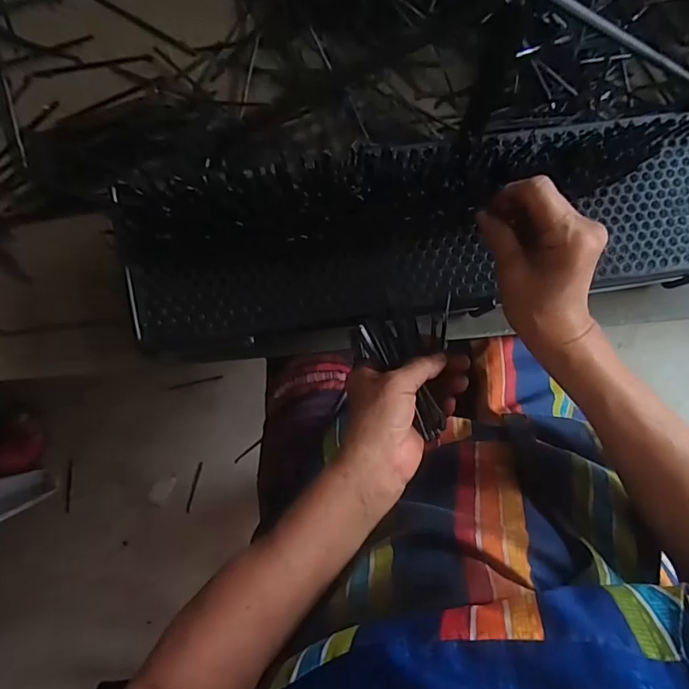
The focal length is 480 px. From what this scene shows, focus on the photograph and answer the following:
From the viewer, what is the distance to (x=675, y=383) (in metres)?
0.962

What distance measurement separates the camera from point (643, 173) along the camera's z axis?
0.423m

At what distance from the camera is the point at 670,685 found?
0.592ft

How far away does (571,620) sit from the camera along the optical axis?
0.216m

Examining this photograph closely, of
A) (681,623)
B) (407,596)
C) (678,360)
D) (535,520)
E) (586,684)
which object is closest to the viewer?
(586,684)

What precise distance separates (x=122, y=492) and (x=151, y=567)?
173mm

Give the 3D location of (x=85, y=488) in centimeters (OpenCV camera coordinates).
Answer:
(-50.5, 29.8, 103.4)

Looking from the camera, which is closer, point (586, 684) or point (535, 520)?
point (586, 684)

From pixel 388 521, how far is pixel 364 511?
0.035m

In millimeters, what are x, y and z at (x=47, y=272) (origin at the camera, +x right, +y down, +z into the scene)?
(-277, -63, 527)

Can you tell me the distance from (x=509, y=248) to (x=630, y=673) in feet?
0.842

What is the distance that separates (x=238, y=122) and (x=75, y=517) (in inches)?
34.16

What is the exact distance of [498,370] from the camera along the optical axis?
50.0cm

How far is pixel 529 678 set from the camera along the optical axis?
0.197 m

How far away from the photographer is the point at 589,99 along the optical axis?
0.490m

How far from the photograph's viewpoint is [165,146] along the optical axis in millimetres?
538

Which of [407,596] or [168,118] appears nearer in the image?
[407,596]

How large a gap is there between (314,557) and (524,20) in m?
0.529

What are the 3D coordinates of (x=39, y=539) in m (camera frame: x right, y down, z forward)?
(-0.574, 0.387, 0.998)

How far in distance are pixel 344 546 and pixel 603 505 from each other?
0.694 ft

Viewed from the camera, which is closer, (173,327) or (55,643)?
(173,327)

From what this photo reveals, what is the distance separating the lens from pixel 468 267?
16.80 inches

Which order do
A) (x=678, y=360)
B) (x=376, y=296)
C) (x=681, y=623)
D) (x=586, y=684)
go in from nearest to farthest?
(x=586, y=684) < (x=681, y=623) < (x=376, y=296) < (x=678, y=360)
